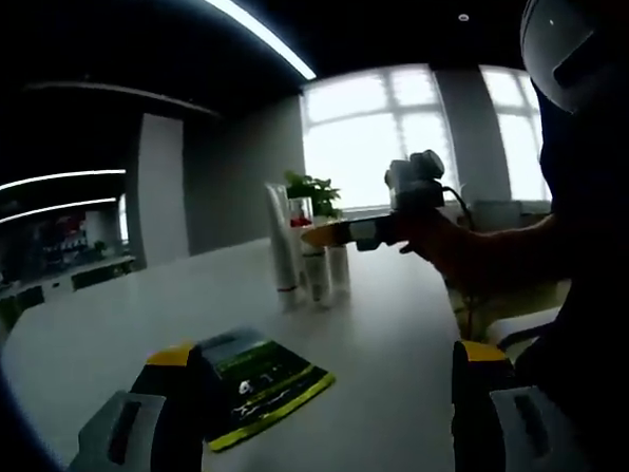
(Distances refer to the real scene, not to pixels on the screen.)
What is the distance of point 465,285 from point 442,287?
9.9 cm

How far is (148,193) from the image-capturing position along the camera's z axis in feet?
6.955

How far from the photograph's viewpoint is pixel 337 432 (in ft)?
0.332

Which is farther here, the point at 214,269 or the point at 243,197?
the point at 243,197

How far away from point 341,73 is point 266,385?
117.65 inches

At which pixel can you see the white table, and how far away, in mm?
(398, 347), 188 mm

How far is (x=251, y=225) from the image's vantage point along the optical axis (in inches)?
107.58

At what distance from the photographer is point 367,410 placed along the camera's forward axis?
117 mm

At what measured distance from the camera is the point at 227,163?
2.794 metres

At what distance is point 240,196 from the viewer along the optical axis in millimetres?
2757

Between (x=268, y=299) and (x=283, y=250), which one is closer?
(x=283, y=250)

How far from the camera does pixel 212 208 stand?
9.609ft

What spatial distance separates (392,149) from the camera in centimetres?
218.2

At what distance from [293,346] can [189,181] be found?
3461 mm

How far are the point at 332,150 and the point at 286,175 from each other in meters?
1.456

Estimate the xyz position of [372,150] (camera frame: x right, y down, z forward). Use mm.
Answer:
(618, -937, 2259)

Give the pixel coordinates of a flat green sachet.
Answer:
[260,385]

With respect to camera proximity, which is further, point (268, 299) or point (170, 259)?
point (170, 259)

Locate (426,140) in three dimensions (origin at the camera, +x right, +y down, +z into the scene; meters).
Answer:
(1.192, -1.036, 2.029)
